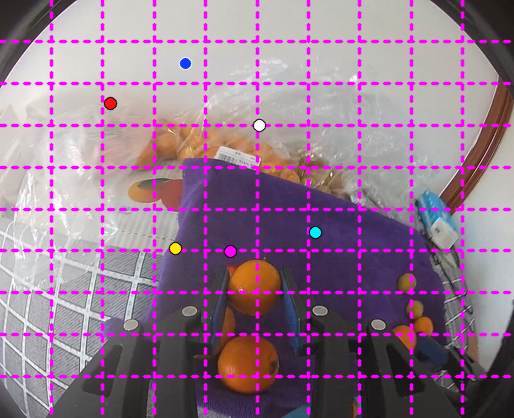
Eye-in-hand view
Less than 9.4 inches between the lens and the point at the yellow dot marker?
Yes
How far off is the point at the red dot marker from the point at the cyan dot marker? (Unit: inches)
15.7 inches
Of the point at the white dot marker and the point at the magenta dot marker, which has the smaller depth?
The point at the magenta dot marker
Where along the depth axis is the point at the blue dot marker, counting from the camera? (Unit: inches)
8.4 inches
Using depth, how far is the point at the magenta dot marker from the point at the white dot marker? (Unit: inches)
7.0 inches
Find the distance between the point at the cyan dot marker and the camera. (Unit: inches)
8.7 inches
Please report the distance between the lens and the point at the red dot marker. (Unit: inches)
9.3 inches
